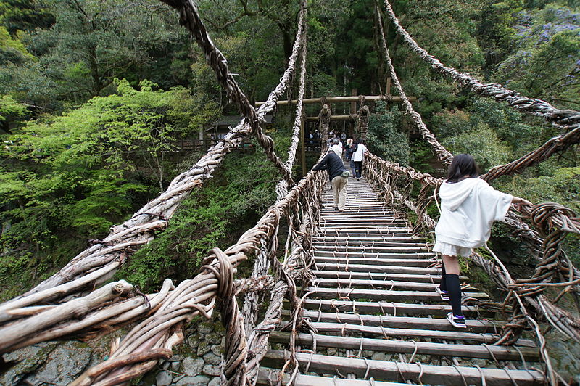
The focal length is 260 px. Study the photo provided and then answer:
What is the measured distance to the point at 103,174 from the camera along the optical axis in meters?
5.95

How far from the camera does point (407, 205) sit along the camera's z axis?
3010 millimetres

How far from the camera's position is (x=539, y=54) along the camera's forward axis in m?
6.68

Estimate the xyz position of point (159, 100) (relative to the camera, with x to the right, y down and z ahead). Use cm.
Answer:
(-338, -239, 674)

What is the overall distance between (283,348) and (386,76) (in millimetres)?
10310

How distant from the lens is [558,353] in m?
1.92

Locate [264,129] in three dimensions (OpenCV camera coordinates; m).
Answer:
(-0.90, -2.29, 9.41)

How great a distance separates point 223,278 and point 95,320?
0.73 ft

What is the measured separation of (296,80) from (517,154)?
272 inches

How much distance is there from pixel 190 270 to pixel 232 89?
5.37 metres

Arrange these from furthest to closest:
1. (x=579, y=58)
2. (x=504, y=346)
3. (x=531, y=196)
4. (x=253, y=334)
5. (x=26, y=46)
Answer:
(x=26, y=46), (x=579, y=58), (x=531, y=196), (x=504, y=346), (x=253, y=334)

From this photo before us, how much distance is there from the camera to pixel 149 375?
4289 mm

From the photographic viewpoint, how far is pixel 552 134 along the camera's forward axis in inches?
285

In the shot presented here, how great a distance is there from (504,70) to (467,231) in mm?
8832

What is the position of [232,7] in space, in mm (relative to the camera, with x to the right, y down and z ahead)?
(-1619, -5203, 7328)

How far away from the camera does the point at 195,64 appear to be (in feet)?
25.4

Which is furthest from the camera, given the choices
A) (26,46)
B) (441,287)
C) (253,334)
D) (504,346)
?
(26,46)

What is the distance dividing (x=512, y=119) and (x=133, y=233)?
29.6ft

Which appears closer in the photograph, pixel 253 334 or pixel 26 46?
pixel 253 334

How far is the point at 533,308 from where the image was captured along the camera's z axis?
1190mm

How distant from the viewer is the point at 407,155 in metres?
7.41

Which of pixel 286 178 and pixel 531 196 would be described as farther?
pixel 531 196

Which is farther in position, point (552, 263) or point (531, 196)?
point (531, 196)
